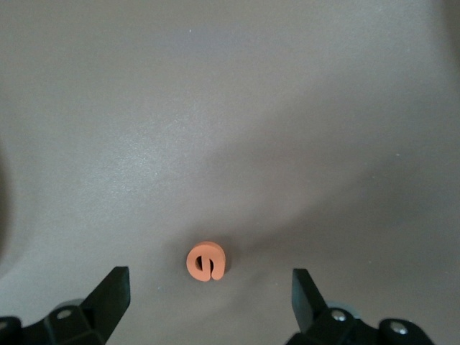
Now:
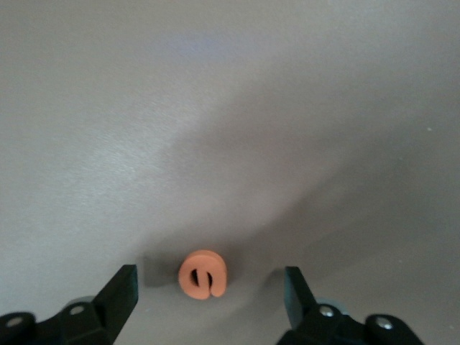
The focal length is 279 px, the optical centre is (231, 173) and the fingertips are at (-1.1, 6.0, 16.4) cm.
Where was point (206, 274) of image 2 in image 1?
[208, 261]
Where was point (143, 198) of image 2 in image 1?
[161, 196]
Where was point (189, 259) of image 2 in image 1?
[196, 248]
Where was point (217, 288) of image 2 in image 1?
[217, 273]
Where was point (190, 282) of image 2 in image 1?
[196, 266]
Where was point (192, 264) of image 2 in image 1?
[198, 252]
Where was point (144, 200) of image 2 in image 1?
[162, 197]
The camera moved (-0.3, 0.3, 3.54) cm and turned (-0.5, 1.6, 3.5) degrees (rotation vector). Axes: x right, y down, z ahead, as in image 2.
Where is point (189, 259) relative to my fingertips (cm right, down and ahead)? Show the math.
Match in image 1: (196, 248)
Lens distortion: small, but the parallax is too slight for a reliable depth
Depth ≈ 14.9 cm
Right of the camera = (x − centre x) × depth / focal length = (189 − 231) × 14.9 / 279 = -2.2 cm
Down from the camera = (y − centre y) × depth / focal length = (259 − 173) × 14.9 / 279 = 4.6 cm
From the fingertips = (right, down, depth) − fingertips = (-2.2, 4.6, 14.9) − (-1.1, 6.0, 16.4) = (-1.1, -1.4, -1.5) cm
Would the fingertips close on that exact spot? maybe
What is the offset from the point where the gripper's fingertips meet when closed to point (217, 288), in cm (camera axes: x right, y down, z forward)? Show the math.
Match in image 1: (217, 273)
Lens distortion: small
Corrected for the turn = (217, 273) rotated by (0.5, -1.6, -3.5) degrees = (215, 271)
Shift in y = 271 − 288 = -17 px
Pixels from centre = 271 − 173 = 98 px
Depth = (focal length × move down − pixels from centre × move ahead) / shift = (279 × 0.3 − 98 × 3.54) / (-17) = (83.7 − 346.92) / (-17) = -263.22 / (-17) = 15.5 cm
Right of the camera = (x − centre x) × depth / focal length = (217 − 231) × 15.5 / 279 = -0.8 cm
Down from the camera = (y − centre y) × depth / focal length = (288 − 173) × 15.5 / 279 = 6.4 cm
From the fingertips = (right, down, depth) − fingertips = (-0.8, 6.4, 15.5) − (-1.1, 6.0, 16.4) = (0.3, 0.4, -0.9) cm
Would the fingertips close on that exact spot? yes
